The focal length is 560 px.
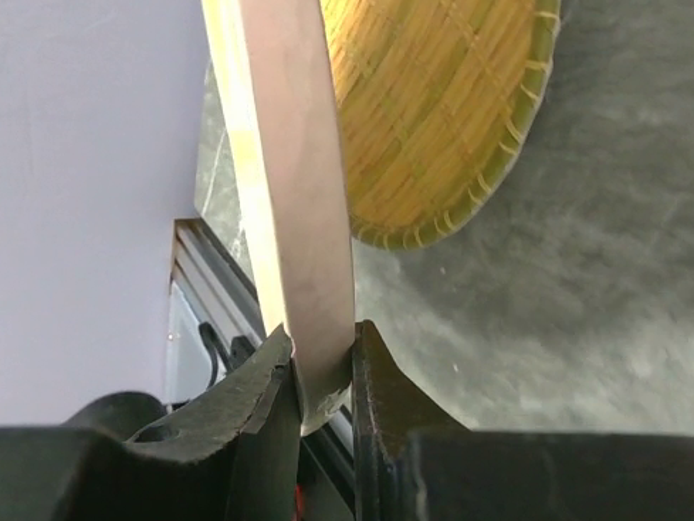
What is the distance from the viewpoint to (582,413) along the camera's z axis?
19.8 centimetres

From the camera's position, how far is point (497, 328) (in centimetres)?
23.0

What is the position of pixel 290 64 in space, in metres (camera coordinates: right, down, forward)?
(-0.010, -0.034, 0.096)

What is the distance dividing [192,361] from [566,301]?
18.13 inches

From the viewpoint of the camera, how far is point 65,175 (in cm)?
51.6

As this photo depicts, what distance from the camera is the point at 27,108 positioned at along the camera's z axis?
47.6cm

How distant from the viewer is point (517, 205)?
8.54 inches

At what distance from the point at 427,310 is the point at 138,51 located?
385mm

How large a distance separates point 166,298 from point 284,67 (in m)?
0.579

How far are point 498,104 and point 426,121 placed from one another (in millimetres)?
47

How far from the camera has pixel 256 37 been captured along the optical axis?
0.301 feet

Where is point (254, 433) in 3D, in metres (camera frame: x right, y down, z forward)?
(-0.012, 0.023, 0.075)

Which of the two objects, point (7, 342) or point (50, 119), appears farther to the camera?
point (7, 342)

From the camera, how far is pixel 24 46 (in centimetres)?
45.5

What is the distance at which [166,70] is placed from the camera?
518 mm

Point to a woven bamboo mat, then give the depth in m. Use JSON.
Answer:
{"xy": [450, 70], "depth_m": 0.229}

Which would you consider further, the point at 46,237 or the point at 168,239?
the point at 168,239

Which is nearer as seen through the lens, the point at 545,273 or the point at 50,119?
the point at 545,273
